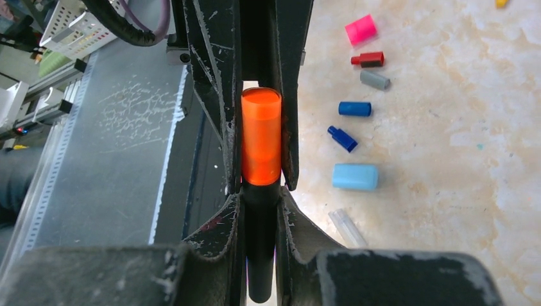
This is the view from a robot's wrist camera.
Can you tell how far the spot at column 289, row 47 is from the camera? 10.6 cm
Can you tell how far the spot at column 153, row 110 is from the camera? 48.5 cm
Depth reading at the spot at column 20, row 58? 295.6 cm
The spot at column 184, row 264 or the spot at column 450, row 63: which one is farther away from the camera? the spot at column 450, row 63
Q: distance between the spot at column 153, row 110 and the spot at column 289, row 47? 43.5 cm
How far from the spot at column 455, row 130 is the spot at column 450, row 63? 7.0 cm
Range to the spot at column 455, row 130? 24.3 cm
